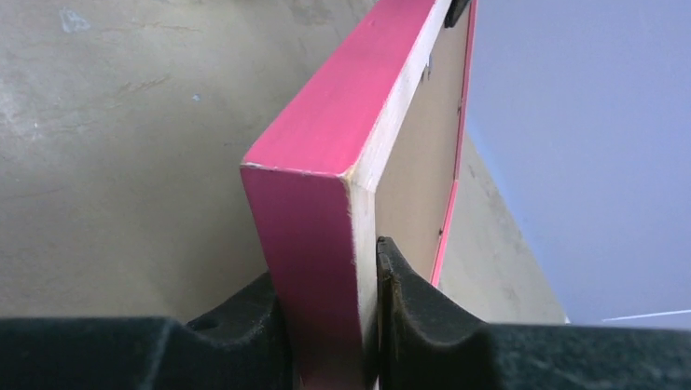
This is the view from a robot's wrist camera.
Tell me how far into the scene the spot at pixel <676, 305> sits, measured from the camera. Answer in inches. 28.9 in
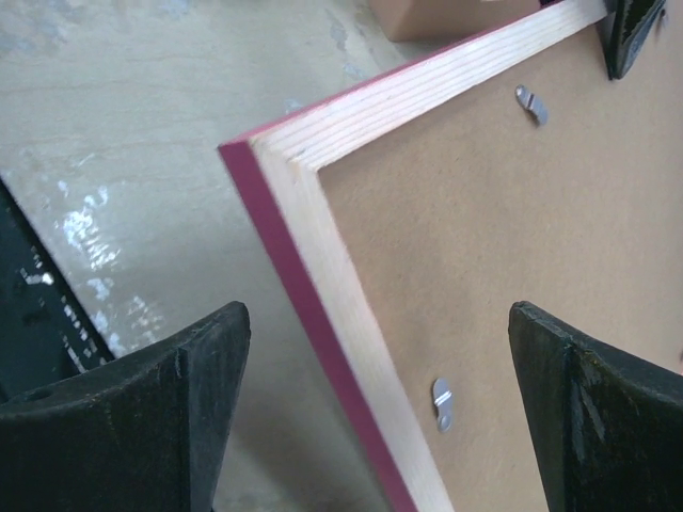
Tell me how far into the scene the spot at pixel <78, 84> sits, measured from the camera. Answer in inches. 11.6 in
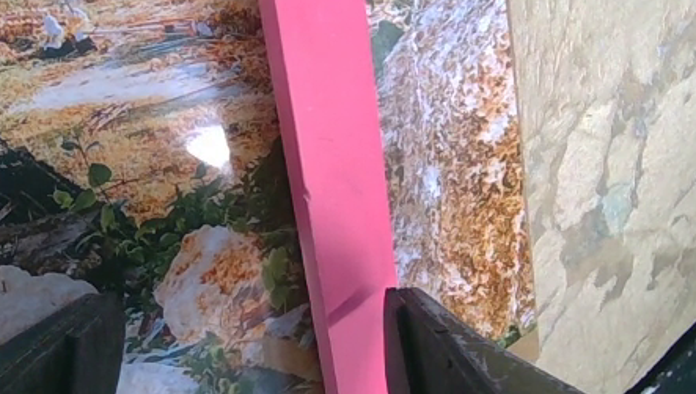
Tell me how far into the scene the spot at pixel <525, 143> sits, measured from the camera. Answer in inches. 8.5 in
